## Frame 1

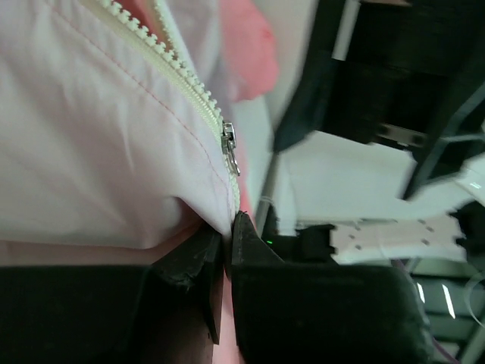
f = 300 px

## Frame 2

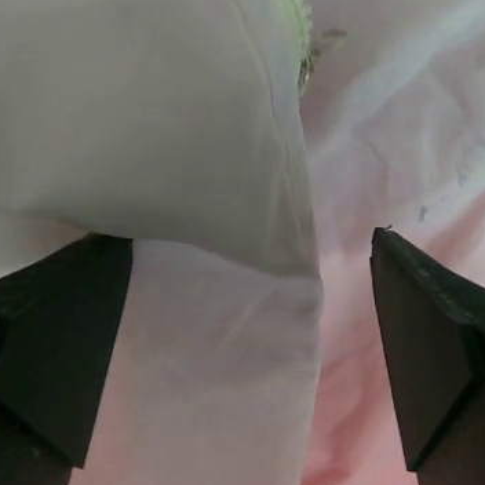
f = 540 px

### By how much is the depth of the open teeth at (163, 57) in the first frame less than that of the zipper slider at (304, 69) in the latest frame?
3.6 centimeters

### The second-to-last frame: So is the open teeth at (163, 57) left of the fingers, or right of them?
left

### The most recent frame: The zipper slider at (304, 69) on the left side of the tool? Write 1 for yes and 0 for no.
0

